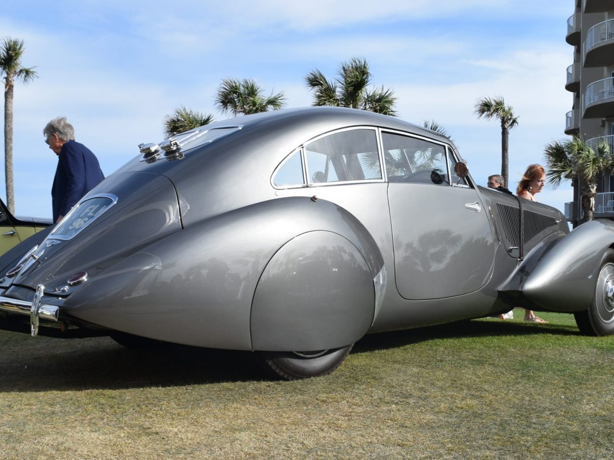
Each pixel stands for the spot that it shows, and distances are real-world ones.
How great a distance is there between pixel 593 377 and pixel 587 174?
27192 mm

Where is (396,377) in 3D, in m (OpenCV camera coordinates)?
(0.54, 0.88, 4.16)

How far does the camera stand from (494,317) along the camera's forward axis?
27.6 feet

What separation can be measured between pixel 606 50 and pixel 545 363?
33.7 meters

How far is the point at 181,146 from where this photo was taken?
4336 millimetres

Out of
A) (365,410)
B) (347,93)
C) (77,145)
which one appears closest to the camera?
(365,410)

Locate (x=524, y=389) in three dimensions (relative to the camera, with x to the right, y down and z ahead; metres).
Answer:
(1.21, 0.89, 3.84)

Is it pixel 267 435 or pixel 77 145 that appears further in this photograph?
pixel 77 145

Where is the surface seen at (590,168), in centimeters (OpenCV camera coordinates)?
(1201, -261, 2923)

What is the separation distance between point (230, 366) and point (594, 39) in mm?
34828

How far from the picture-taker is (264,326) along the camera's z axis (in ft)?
12.2

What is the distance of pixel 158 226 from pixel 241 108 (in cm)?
2313

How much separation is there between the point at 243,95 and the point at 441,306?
22.3 meters

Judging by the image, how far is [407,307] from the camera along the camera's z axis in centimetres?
455

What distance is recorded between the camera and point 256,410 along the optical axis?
3392mm

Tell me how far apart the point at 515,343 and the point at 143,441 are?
3.49 meters

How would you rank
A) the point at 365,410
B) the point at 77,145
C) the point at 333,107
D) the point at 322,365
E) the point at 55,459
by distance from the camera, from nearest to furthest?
the point at 55,459, the point at 365,410, the point at 322,365, the point at 333,107, the point at 77,145

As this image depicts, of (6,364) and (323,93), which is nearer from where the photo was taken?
(6,364)

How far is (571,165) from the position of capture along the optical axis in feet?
98.8

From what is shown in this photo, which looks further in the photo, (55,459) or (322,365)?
(322,365)

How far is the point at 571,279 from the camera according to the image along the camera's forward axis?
5.59 m

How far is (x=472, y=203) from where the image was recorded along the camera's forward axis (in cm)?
515

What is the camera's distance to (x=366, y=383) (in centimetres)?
398
